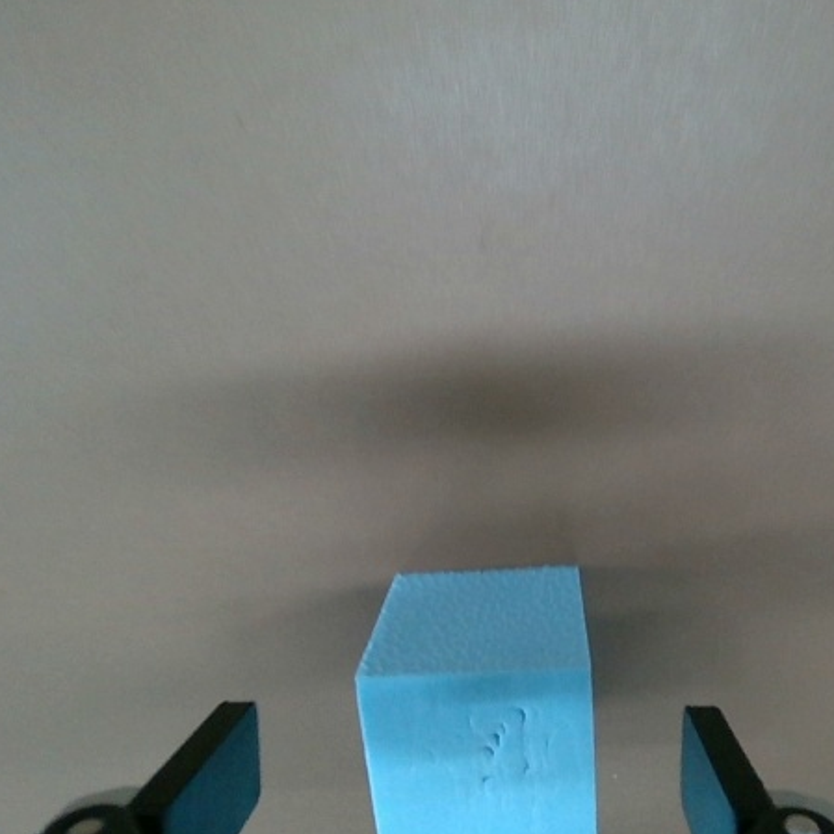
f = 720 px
<question>Where does the blue block near <472, 677> lie vertically with respect to the gripper's line of approach, according to the wrist camera? (Unit: mm) A rough figure will do.</question>
<answer>up: 13 mm</answer>
